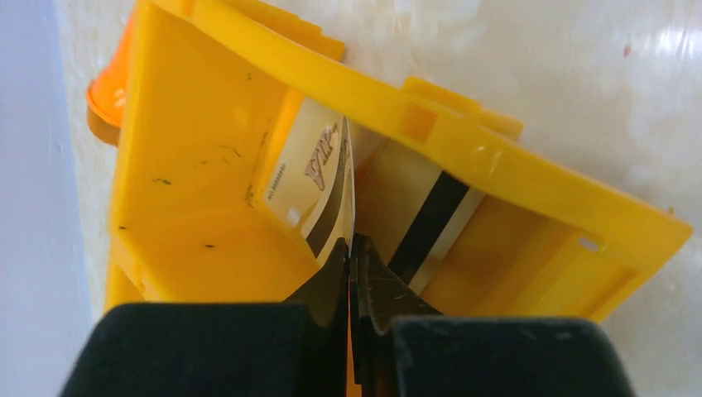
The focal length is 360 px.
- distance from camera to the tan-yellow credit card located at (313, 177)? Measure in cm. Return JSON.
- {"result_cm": 18.2}
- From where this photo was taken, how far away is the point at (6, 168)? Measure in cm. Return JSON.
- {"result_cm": 39.8}
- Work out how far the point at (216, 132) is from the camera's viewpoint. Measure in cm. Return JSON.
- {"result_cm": 17.7}
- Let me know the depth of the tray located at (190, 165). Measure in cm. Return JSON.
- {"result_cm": 17.8}
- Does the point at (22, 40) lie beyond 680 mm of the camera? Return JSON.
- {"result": false}
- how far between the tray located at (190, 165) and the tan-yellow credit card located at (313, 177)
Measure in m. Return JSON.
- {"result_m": 0.061}
